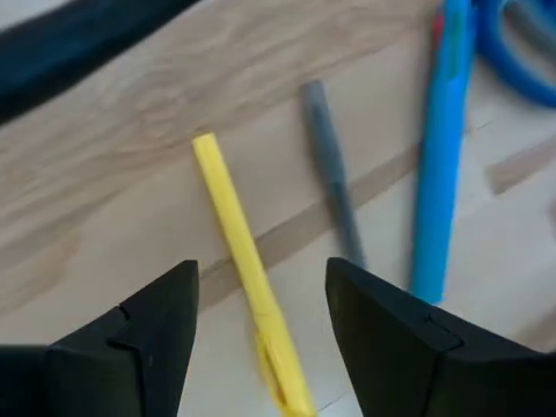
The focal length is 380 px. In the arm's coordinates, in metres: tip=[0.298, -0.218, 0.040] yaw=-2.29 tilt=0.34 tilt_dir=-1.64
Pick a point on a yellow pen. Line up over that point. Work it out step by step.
Yellow pen: pixel (239, 249)
Where the gripper would land: (227, 244)
Error right in the picture ≈ 0.005 m
Error up in the picture ≈ -0.002 m
Picture right, in the arm's axes = (cos(yaw), sin(yaw)) = (cos(-2.29), sin(-2.29)) = (-0.659, -0.752)
Picture up, in the arm's axes = (-sin(yaw), cos(yaw)) = (0.752, -0.659)
Move = error right × picture right + error up × picture up = 0.005 × (-0.659, -0.752) + (-0.002) × (0.752, -0.659) = (-0.005, -0.002) m
New position = tip + move = (0.298, -0.218) + (-0.005, -0.002) = (0.293, -0.220) m
Length of the move = √((-0.005)² + (-0.002)²) = 0.005 m
Lined up already (within 0.02 m)? 0.005 < 0.02, so yes
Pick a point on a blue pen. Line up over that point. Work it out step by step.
Blue pen: pixel (437, 151)
Where the gripper would land: (227, 244)
Error right in the picture ≈ 0.090 m
Error up in the picture ≈ 0.037 m
Picture right, in the arm's axes = (cos(yaw), sin(yaw)) = (cos(-2.29), sin(-2.29)) = (-0.659, -0.752)
Picture up, in the arm's axes = (-sin(yaw), cos(yaw)) = (0.752, -0.659)
Move = error right × picture right + error up × picture up = 0.090 × (-0.659, -0.752) + 0.037 × (0.752, -0.659) = (-0.031, -0.092) m
New position = tip + move = (0.298, -0.218) + (-0.031, -0.092) = (0.267, -0.310) m
Length of the move = √((-0.031)² + (-0.092)²) = 0.097 m
Lined up already (within 0.02 m)? 0.097 ≥ 0.02, so no
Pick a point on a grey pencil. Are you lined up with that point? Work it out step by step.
Grey pencil: pixel (329, 185)
Where the gripper would land: (227, 244)
Error right in the picture ≈ 0.046 m
Error up in the picture ≈ 0.022 m
Picture right, in the arm's axes = (cos(yaw), sin(yaw)) = (cos(-2.29), sin(-2.29)) = (-0.659, -0.752)
Picture up, in the arm's axes = (-sin(yaw), cos(yaw)) = (0.752, -0.659)
Move = error right × picture right + error up × picture up = 0.046 × (-0.659, -0.752) + 0.022 × (0.752, -0.659) = (-0.014, -0.049) m
New position = tip + move = (0.298, -0.218) + (-0.014, -0.049) = (0.284, -0.267) m
Length of the move = √((-0.014)² + (-0.049)²) = 0.051 m
Lined up (within 0.02 m)? 0.051 ≥ 0.02, so no
